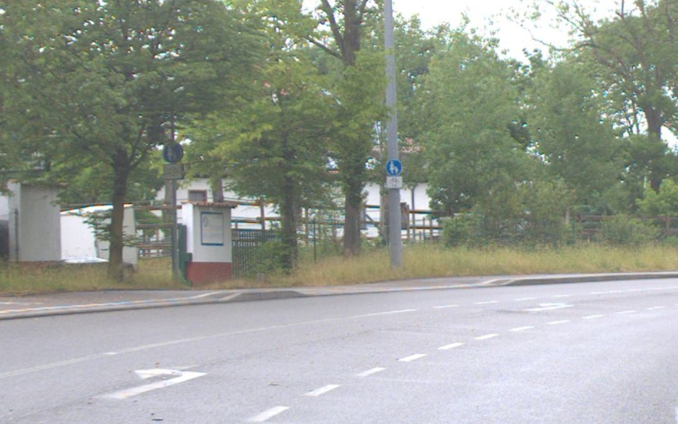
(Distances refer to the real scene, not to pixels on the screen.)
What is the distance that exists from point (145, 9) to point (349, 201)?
20.4 meters

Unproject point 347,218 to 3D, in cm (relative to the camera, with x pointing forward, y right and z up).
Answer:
(7128, 24, -18)

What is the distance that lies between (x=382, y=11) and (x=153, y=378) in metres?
45.4

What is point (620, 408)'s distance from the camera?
21450 mm

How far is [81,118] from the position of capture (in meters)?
42.4

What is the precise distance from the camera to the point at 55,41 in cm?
4316

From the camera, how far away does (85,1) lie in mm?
42241

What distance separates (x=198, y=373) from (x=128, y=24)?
2340 cm

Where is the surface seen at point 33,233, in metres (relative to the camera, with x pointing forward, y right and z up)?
(50.19, -6.14, -0.43)

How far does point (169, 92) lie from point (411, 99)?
14637 mm

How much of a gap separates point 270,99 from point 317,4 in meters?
2.75

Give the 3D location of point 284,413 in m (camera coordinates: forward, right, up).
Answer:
(19.25, -0.43, -1.55)

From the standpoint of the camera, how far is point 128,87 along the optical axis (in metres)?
42.7

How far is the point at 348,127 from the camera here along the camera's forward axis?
195ft

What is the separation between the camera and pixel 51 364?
23853mm

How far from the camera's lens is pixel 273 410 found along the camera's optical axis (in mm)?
19377

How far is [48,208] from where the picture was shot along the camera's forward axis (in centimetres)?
5035
